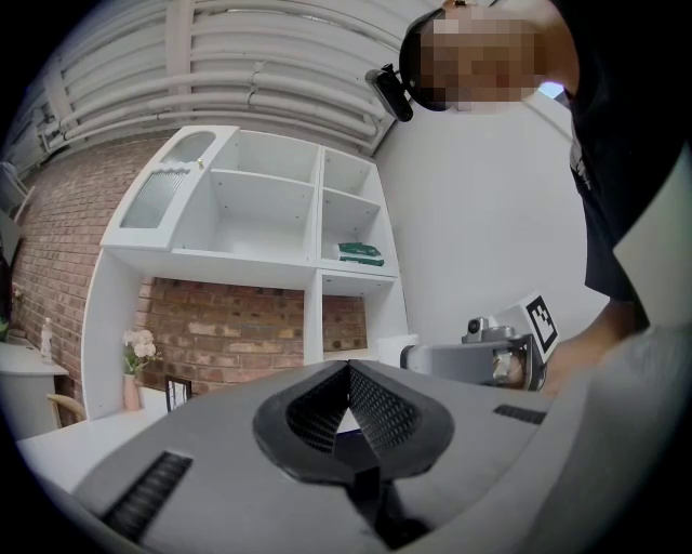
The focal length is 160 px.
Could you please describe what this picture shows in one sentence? A fisheye view from a gripper shows its dark jaws in the foreground, a white shelving unit against a brick wall, and a person in dark clothing with a blurred face on the right.
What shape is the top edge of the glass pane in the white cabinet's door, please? Curved, like an arch
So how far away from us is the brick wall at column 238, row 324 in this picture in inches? around 23 in
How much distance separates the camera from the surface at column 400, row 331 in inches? around 21 in
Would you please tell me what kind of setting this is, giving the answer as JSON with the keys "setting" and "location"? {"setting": "room with white furniture", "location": "indoors"}
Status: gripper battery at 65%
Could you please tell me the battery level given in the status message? 65%
